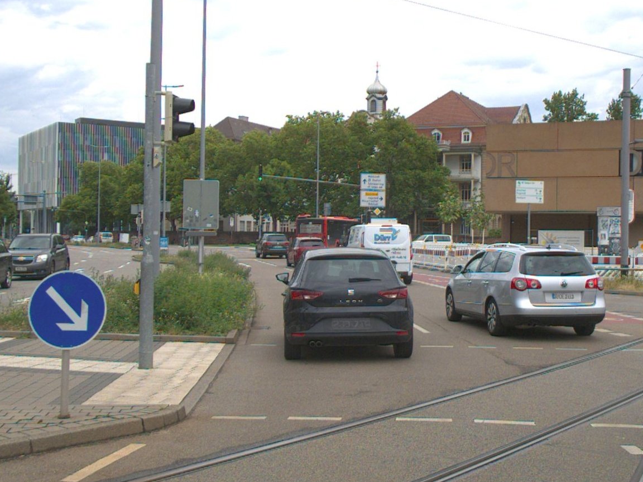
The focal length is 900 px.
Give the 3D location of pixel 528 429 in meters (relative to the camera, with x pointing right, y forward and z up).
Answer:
(1.74, 7.48, -1.51)

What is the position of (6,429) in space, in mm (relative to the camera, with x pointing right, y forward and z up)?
(-2379, 6980, -1363)

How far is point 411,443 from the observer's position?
6.99m

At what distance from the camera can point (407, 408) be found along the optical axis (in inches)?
338

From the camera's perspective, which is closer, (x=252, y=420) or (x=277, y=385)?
(x=252, y=420)

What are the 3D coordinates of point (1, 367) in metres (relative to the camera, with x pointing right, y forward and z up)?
(-3.81, 10.98, -1.43)

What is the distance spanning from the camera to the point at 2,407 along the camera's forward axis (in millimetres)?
8575

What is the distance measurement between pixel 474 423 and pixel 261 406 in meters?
2.19

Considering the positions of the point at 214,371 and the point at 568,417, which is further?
the point at 214,371

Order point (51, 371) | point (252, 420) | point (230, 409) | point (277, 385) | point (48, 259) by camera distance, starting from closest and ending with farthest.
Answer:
point (252, 420) → point (230, 409) → point (277, 385) → point (51, 371) → point (48, 259)

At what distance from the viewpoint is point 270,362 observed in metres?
12.2

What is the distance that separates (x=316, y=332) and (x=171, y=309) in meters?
4.54

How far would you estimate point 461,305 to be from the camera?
17.1 m

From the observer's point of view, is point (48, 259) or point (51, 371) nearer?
point (51, 371)

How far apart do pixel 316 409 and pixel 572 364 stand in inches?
184

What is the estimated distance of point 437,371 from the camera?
11.0 m

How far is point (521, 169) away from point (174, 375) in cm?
4102

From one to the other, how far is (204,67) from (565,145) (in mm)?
22878

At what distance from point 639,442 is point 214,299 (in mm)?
10112

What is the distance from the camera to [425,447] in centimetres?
688

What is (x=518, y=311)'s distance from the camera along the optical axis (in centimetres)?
1404

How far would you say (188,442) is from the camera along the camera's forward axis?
23.5 feet

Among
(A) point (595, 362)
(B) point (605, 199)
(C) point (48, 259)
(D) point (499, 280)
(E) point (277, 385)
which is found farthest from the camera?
(B) point (605, 199)
